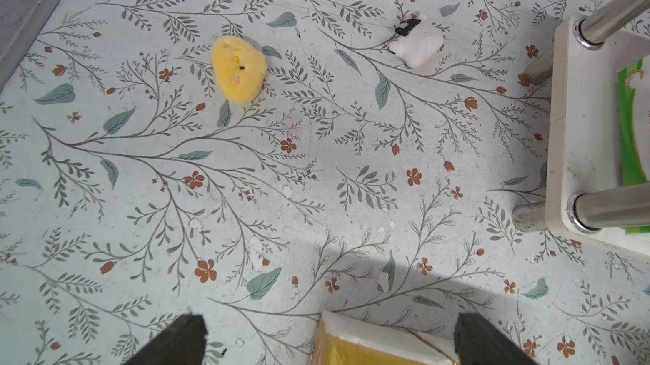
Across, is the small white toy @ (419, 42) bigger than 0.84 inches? yes
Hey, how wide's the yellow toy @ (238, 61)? 1.8 inches
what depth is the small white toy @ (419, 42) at 11.1 inches
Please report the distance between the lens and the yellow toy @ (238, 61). 10.0 inches
